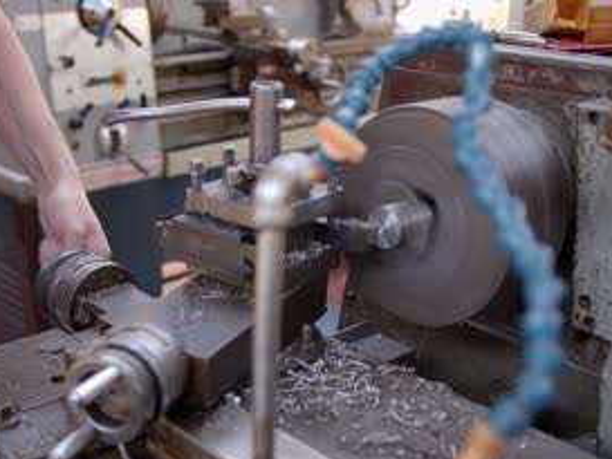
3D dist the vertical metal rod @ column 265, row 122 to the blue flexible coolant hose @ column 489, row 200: 0.45 metres
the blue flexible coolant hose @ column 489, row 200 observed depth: 0.90 metres
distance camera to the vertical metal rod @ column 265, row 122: 1.31 metres
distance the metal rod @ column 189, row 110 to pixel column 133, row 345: 0.31 metres
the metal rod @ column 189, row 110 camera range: 1.37 metres
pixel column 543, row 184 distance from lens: 1.30 metres
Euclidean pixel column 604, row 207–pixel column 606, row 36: 0.28 metres
